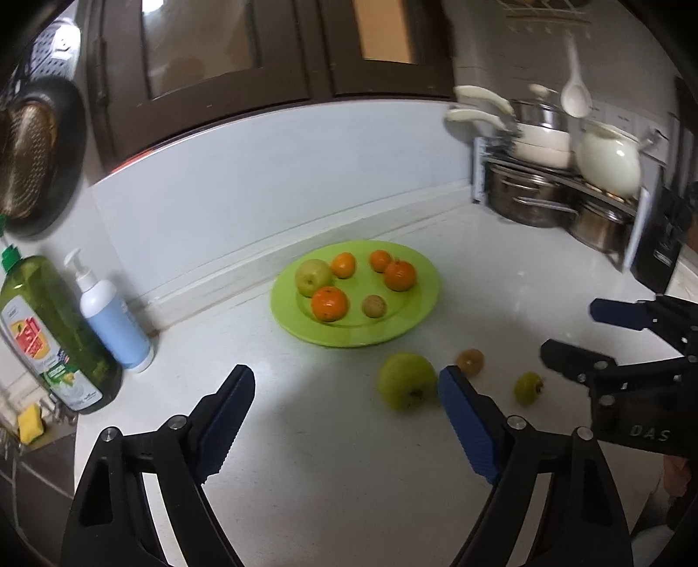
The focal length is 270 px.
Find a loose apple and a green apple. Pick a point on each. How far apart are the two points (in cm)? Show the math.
Loose apple: at (406, 380), depth ≈ 19.7 cm
Green apple: at (313, 277), depth ≈ 33.1 cm
Offset in the image plane ≈ 12.5 cm
Depth offset = 33.1 − 19.7 = 13.4 cm
Distance = √(offset in the image plane² + depth offset²) = √(12.5² + 13.4²) = 18.3 cm
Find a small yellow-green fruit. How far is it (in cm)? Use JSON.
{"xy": [528, 387], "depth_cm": 18.5}
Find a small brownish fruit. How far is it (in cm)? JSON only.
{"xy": [374, 306], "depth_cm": 30.0}
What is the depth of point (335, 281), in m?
0.379
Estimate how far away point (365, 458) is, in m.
0.189
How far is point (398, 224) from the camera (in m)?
0.502
